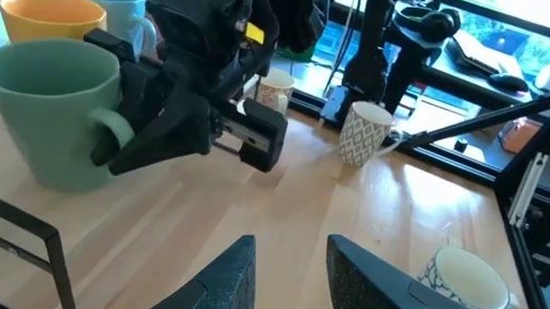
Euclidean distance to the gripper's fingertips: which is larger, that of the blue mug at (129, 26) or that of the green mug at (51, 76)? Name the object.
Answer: the blue mug
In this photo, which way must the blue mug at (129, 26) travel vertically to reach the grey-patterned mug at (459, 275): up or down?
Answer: down
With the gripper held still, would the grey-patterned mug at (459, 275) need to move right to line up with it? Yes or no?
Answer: no
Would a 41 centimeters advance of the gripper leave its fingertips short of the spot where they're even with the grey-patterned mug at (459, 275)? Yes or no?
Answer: no
